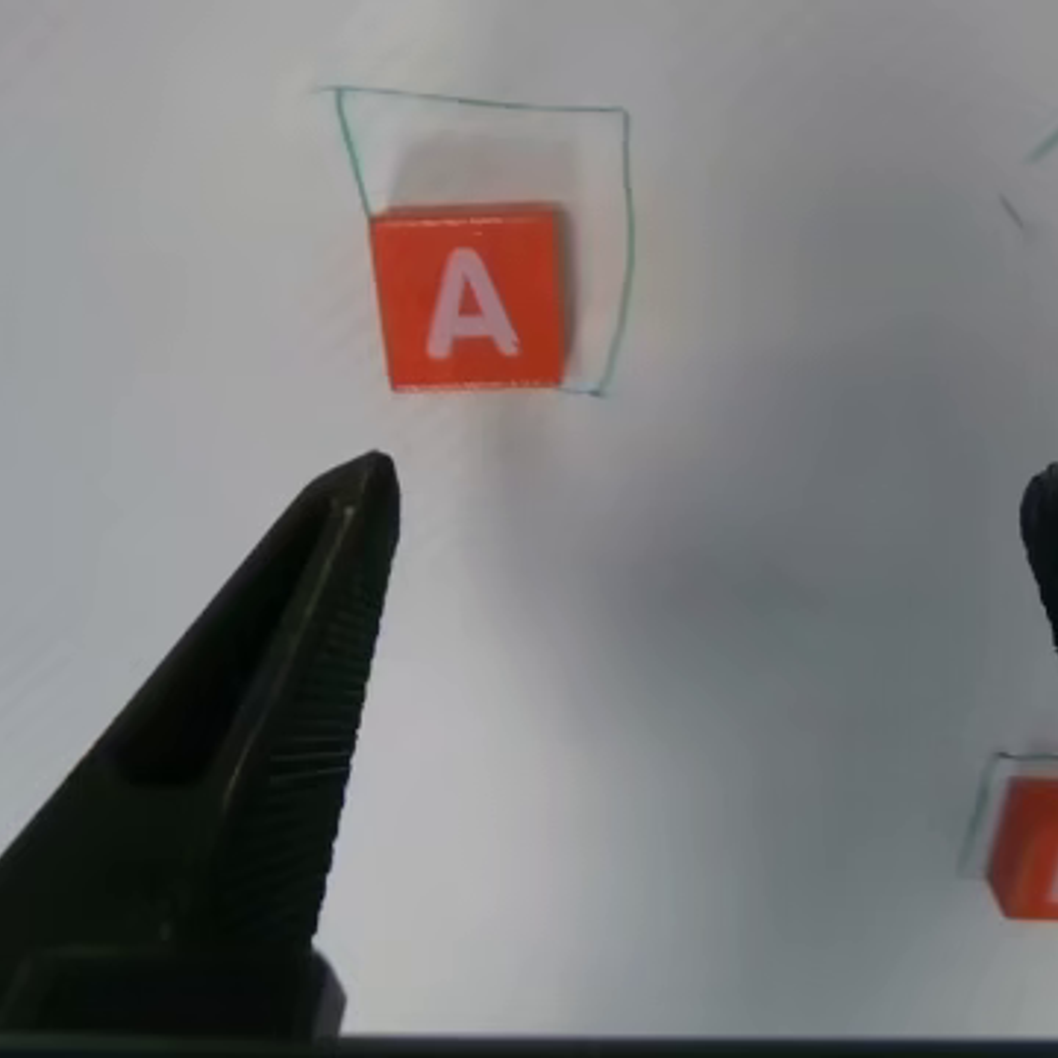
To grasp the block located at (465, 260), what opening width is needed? Around 3.0 cm.
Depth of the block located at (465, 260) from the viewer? Around 15.2 cm.
